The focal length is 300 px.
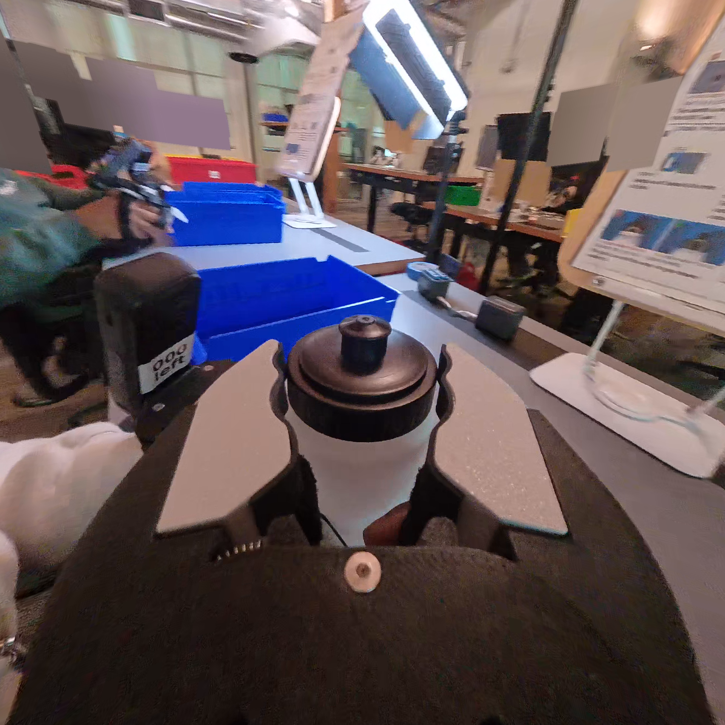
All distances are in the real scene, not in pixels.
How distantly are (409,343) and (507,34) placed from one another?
20.541ft

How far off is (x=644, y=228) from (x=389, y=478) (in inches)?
16.98

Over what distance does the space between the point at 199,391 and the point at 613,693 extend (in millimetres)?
208

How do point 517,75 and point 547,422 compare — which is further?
point 517,75

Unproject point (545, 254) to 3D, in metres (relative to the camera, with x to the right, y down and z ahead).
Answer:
(1.006, -0.593, 1.673)

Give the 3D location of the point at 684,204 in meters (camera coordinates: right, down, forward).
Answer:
(0.367, -0.180, 0.346)

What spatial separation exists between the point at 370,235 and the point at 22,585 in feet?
3.492

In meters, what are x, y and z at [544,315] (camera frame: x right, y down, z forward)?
(1.399, -0.361, 2.336)

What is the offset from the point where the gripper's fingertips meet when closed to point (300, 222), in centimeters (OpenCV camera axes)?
(-22.3, -50.2, 96.2)

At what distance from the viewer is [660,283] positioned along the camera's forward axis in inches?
14.31

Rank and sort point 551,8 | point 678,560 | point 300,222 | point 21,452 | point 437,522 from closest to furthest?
point 437,522, point 21,452, point 678,560, point 300,222, point 551,8

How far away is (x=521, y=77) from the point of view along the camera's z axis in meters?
4.115

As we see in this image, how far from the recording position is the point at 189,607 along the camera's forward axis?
1.80 inches

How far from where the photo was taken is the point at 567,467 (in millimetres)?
73

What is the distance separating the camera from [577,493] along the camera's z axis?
0.220 ft

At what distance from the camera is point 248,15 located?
4.875m

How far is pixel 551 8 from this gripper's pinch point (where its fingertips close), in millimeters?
6021

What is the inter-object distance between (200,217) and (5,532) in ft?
2.428

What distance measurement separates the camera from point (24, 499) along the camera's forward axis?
0.211 meters

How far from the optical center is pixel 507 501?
65mm

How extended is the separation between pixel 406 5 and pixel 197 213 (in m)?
0.611

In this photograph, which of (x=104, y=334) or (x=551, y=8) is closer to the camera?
(x=104, y=334)

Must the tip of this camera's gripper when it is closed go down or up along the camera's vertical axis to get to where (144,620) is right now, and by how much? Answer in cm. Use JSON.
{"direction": "down", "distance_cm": 4.6}

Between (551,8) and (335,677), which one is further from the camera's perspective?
(551,8)

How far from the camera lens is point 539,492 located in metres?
0.067

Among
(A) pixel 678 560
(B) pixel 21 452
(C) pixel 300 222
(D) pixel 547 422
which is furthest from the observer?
(C) pixel 300 222

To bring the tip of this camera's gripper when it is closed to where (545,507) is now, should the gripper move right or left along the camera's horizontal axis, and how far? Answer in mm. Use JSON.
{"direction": "right", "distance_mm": 40}
